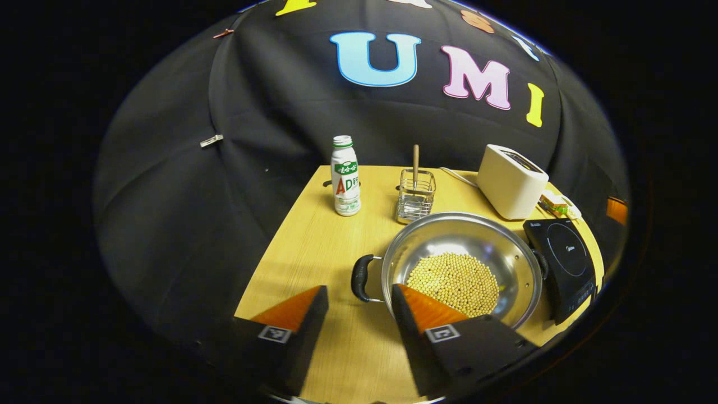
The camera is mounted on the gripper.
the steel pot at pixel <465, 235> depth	0.31 meters.
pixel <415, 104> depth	0.53 meters.
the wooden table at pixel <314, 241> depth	0.37 meters.
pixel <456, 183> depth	0.55 meters.
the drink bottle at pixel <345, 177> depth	0.38 meters.
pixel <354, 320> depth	0.23 meters.
